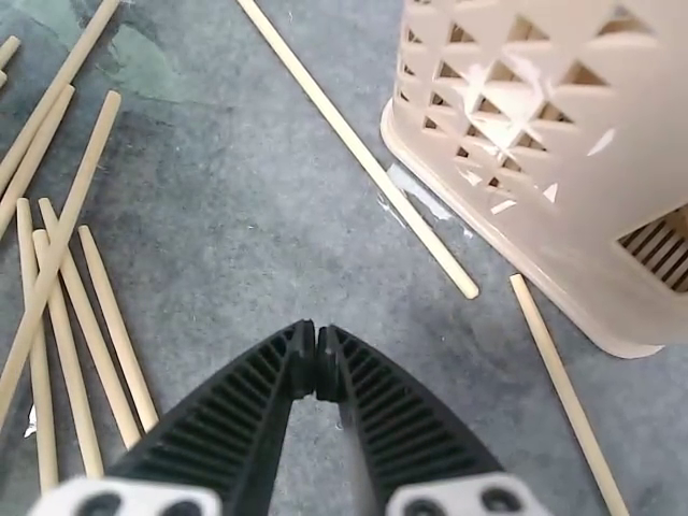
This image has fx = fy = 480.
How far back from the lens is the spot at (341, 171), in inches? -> 8.1 in
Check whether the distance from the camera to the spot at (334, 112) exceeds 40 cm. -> No
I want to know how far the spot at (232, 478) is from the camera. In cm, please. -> 8.0 cm
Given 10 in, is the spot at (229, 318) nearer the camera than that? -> Yes
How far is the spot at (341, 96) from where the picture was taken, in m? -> 0.214 m
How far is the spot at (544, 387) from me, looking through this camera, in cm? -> 18.5 cm
